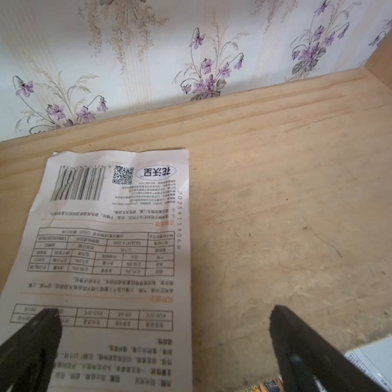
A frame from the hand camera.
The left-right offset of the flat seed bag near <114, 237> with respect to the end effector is 34 millimeters to the left.
